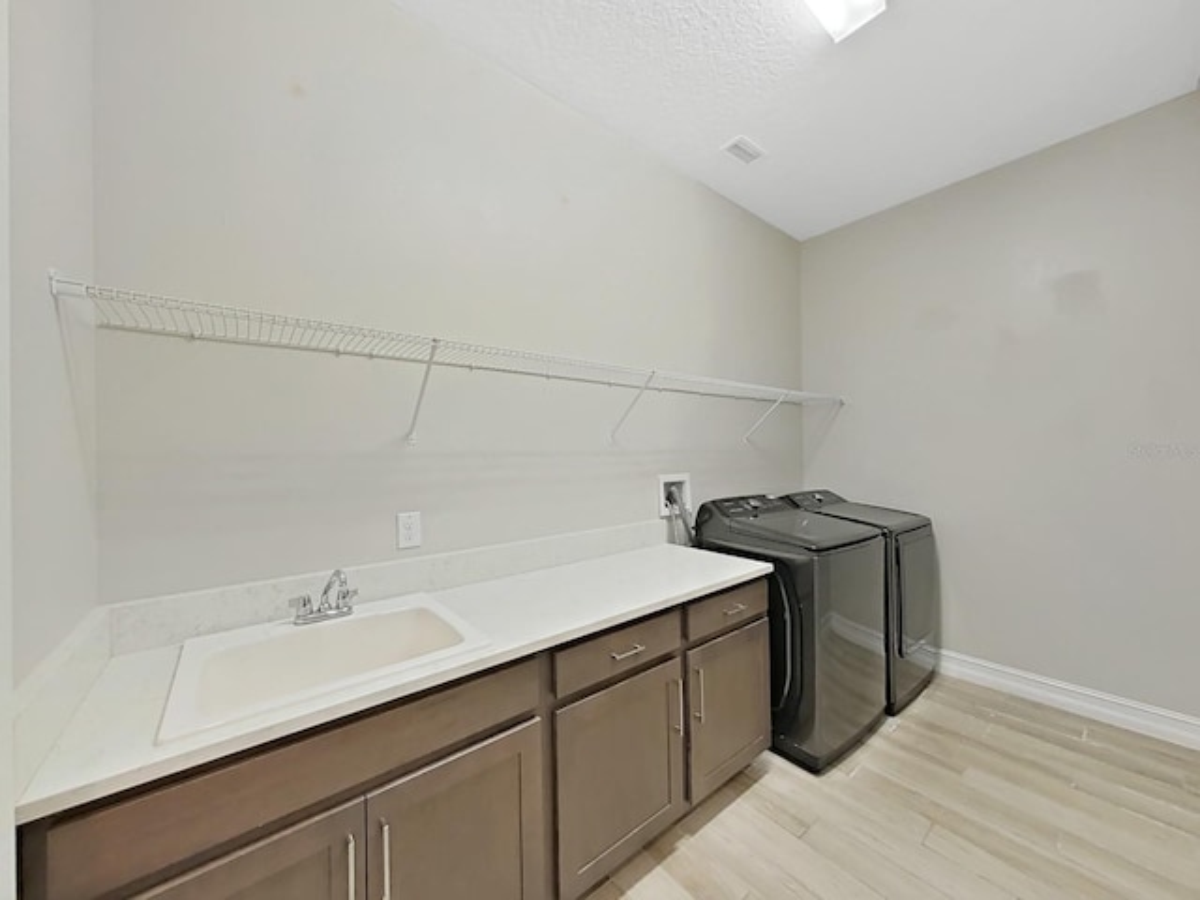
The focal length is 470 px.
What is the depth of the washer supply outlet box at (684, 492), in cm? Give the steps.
Edge pixels: (667, 474), (667, 517)
Real size ≈ 22.1 cm
Size in pixels = 517 - 474 = 43 px
Distance = focal length · real size / size in pixels = 470 · 22.1 / 43 = 241.6 cm
